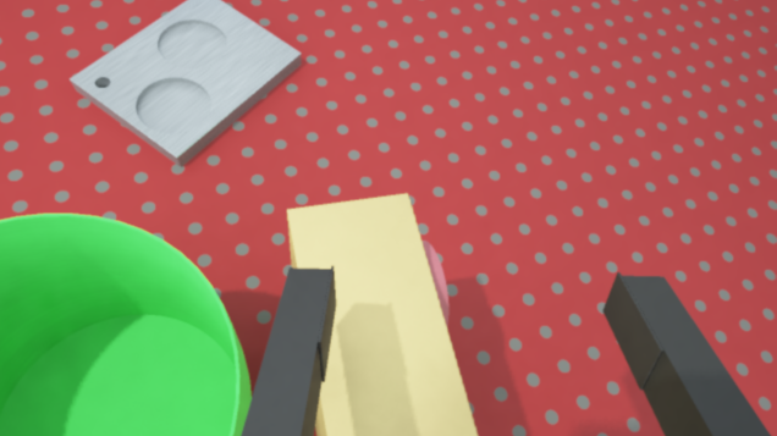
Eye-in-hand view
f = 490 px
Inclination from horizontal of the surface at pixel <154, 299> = 82°
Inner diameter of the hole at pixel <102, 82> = 10 mm
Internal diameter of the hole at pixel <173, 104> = 48 mm
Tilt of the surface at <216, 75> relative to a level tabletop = 0°
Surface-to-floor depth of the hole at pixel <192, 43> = 3 mm
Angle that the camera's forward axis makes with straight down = 29°
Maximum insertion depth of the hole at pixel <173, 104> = 4 mm
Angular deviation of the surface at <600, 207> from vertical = 90°
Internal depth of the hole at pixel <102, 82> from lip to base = 8 mm
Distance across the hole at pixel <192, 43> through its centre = 48 mm
